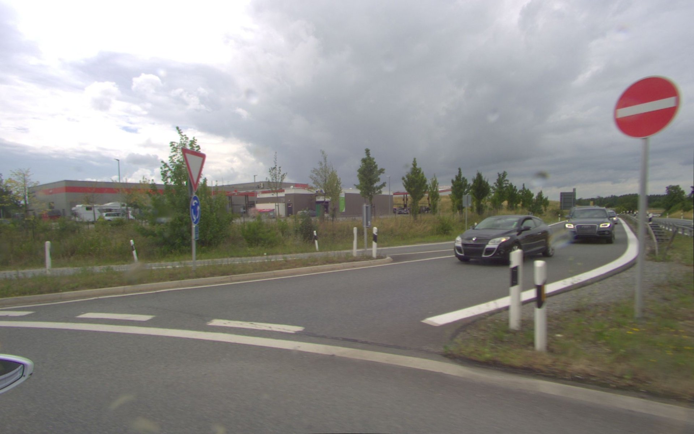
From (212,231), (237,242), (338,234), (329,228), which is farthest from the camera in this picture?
(329,228)

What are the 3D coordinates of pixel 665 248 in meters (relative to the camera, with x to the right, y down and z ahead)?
(10.87, 0.82, 12.11)

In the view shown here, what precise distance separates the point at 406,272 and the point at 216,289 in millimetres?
4811

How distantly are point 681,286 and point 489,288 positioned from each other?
3709 millimetres

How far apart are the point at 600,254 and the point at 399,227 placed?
16014mm

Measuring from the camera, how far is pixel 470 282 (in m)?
7.85

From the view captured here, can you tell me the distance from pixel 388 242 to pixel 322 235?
4.36m

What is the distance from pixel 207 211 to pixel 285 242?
472 cm

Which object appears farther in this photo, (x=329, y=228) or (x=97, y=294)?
(x=329, y=228)

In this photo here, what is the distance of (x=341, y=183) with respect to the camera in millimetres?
33953

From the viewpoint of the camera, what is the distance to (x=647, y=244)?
50.9 feet

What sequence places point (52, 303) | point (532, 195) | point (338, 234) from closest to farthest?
point (52, 303)
point (338, 234)
point (532, 195)

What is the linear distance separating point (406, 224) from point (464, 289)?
75.1ft

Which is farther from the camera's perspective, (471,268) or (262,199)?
(262,199)

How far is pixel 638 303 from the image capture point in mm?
5015

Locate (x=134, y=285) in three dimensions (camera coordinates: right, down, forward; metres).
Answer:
(-4.64, 1.29, 7.71)

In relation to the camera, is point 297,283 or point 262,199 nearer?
point 297,283

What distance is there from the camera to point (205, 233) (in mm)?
20108

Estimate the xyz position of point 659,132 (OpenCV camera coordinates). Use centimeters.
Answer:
(390, -110, 444)

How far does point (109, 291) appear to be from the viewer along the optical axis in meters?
7.43

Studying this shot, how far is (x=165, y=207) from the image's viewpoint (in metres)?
19.8

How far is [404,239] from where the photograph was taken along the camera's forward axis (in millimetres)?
25597

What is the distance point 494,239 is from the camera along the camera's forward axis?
10.0m
